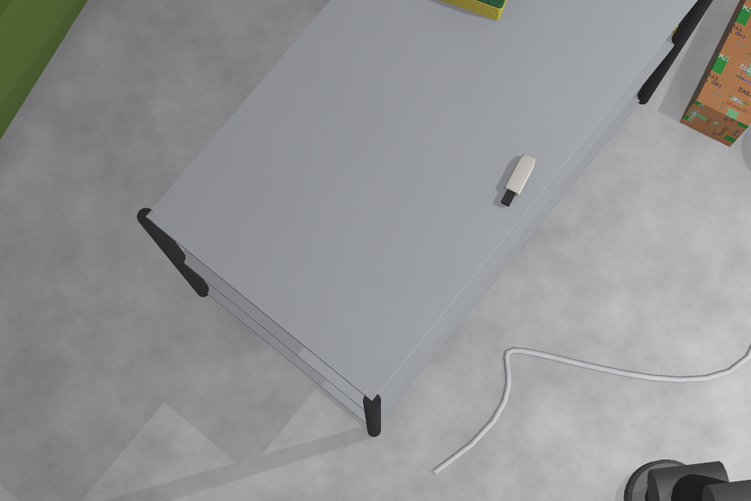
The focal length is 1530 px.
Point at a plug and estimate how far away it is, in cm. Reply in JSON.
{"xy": [518, 178], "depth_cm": 126.9}
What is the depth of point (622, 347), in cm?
167.8
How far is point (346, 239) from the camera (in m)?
1.272
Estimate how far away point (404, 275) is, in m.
1.267
